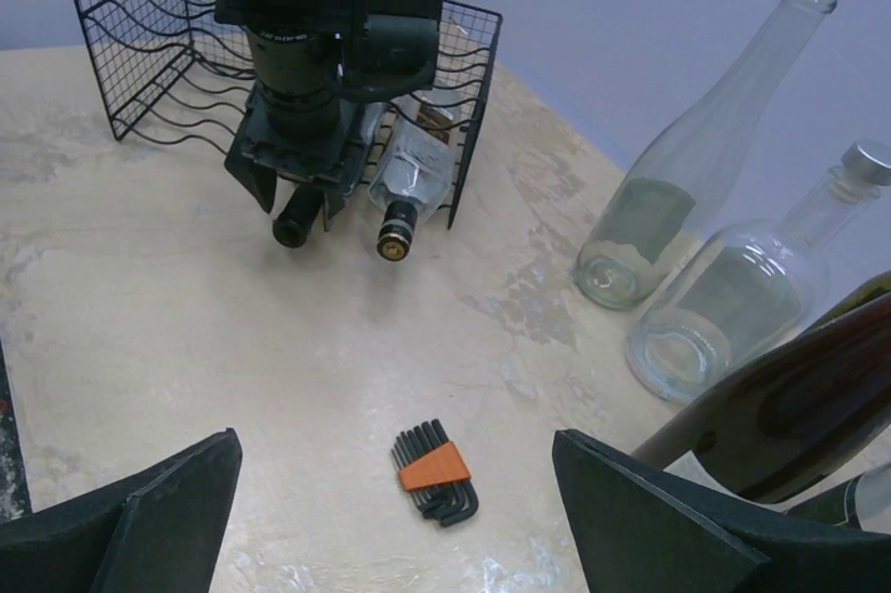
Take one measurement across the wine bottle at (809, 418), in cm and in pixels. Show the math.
Real span ≈ 6.8 cm
Endpoints: (770, 351), (838, 467)
Span in pixels = √((838 - 770)² + (467 - 351)²) = 134 px
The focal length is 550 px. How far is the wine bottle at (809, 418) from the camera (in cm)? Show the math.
Depth = focal length × real span / span in pixels = 550 × 6.8 / 134 = 27.9 cm
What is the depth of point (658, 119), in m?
0.669
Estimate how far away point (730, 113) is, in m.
0.404
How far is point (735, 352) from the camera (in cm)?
42.7
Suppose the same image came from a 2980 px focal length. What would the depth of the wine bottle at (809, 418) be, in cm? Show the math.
Depth = focal length × real span / span in pixels = 2980 × 6.8 / 134 = 151.2 cm
